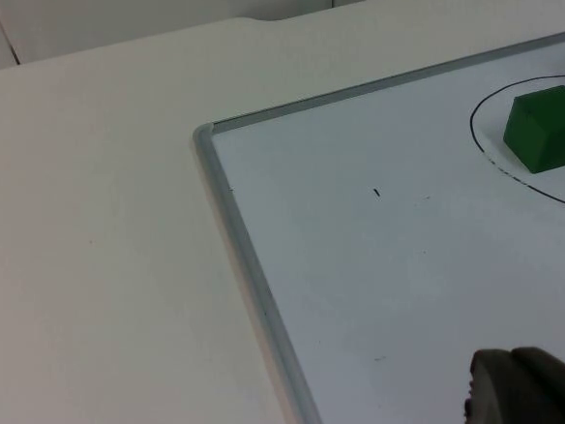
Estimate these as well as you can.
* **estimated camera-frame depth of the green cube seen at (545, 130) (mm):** 499
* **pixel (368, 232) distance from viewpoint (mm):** 494
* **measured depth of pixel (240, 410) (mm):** 394
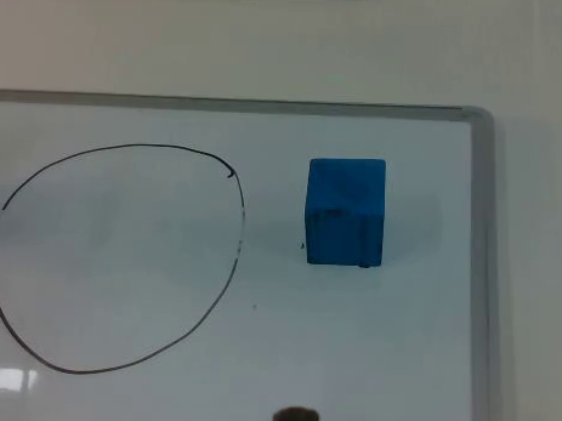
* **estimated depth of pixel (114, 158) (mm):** 566
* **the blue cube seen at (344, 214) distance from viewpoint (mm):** 436
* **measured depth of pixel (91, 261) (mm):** 495
